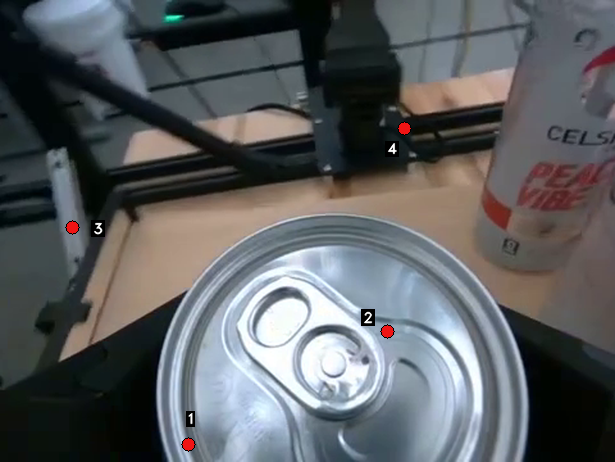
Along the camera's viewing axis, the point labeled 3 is 48.9 cm out.
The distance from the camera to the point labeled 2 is 7.4 cm.
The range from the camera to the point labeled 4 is 54.8 cm.
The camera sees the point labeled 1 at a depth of 6.4 cm.
